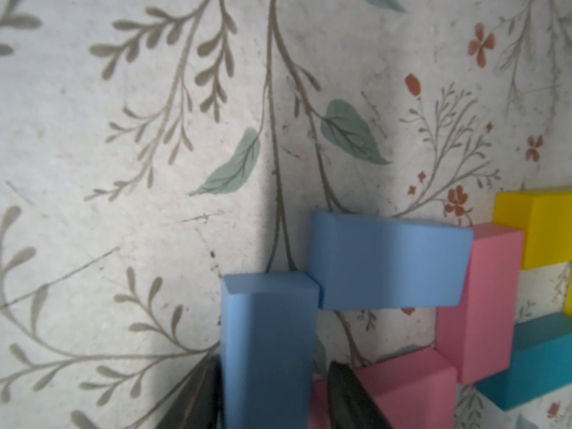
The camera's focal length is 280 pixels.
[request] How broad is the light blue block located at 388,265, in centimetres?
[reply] The light blue block located at 388,265: about 3.0 cm.
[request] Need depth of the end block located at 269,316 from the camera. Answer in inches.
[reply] The camera is 3.2 in from the end block located at 269,316.
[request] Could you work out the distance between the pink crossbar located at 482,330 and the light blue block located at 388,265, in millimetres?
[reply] I get 60 mm.
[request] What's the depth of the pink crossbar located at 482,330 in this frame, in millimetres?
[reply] Close to 117 mm.
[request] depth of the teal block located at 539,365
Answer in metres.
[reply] 0.136 m or so.
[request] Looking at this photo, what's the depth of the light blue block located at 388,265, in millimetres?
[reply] It's 95 mm away.
